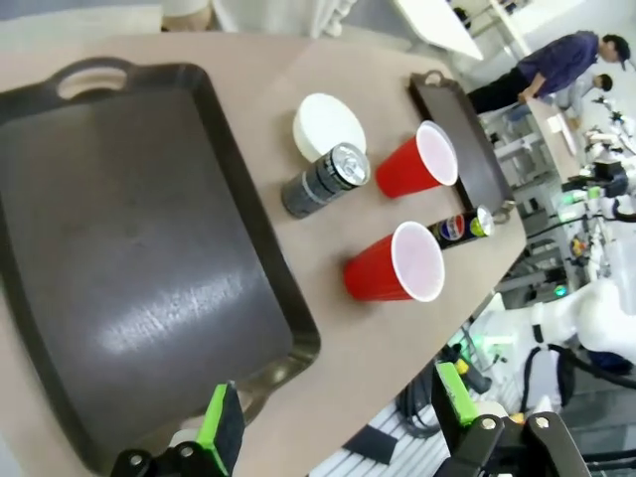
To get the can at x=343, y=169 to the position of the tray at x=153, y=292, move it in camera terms 0.186 metres to the left, 0.125 metres down and 0.046 metres back.
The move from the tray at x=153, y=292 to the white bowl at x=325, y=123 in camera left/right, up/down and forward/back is 0.170 metres to the right, 0.209 metres up and 0.145 metres forward.
